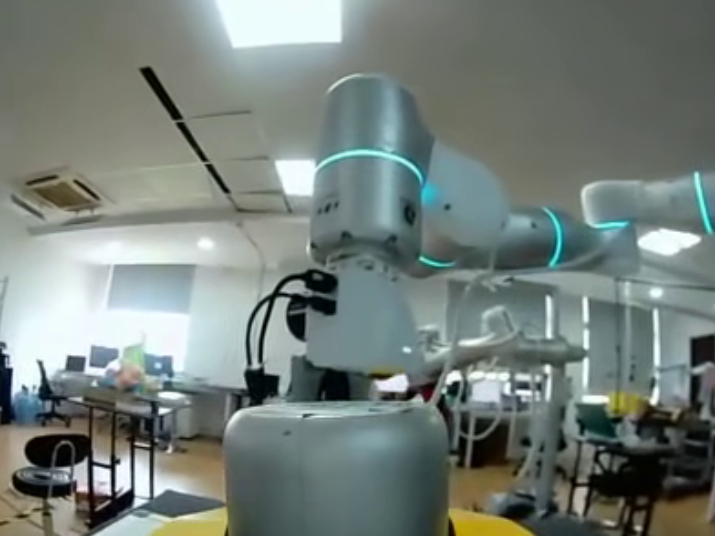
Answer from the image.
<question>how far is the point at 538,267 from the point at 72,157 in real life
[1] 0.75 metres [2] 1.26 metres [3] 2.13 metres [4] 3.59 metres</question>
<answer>4</answer>
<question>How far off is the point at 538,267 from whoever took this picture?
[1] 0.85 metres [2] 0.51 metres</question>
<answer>2</answer>
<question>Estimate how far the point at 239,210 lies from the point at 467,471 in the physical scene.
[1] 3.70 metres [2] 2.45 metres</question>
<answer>1</answer>
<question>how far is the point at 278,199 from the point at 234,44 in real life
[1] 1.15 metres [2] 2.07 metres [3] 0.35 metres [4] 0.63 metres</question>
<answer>2</answer>
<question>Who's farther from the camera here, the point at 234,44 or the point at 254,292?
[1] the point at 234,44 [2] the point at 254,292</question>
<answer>2</answer>
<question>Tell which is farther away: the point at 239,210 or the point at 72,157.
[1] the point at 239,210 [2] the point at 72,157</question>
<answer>1</answer>
